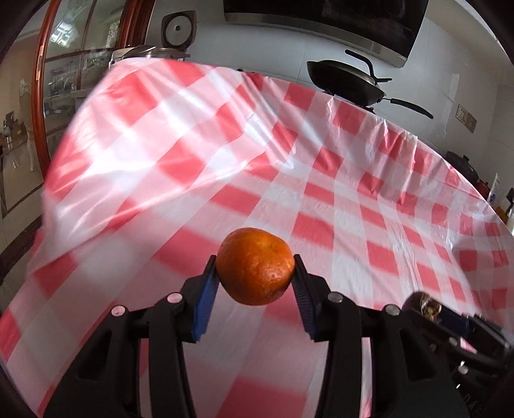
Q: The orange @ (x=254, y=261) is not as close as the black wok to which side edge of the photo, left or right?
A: Right
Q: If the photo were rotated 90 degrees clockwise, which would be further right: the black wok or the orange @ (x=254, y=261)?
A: The black wok
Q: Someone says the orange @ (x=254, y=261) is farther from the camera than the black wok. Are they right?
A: No
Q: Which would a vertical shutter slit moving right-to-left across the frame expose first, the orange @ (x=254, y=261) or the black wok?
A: The black wok
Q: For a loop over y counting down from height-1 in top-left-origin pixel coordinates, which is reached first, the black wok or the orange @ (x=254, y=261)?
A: The orange
